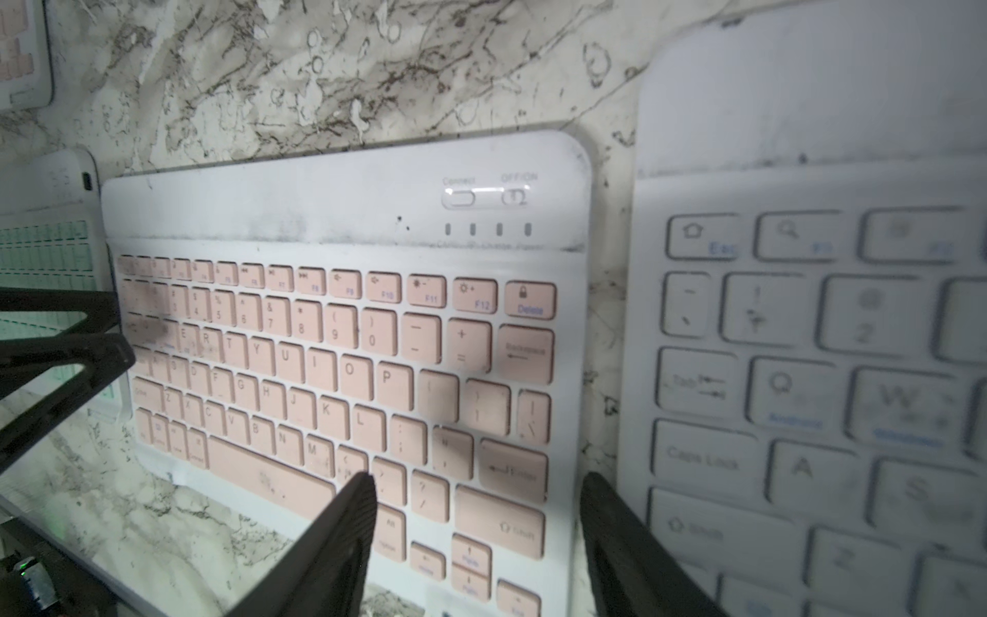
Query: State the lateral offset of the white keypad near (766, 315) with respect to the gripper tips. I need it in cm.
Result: 6.4 right
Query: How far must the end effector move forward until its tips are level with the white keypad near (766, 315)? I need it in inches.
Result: 0.2
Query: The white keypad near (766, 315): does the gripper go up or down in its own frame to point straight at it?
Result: up
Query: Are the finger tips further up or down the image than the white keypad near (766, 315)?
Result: down
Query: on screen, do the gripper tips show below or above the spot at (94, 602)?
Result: above
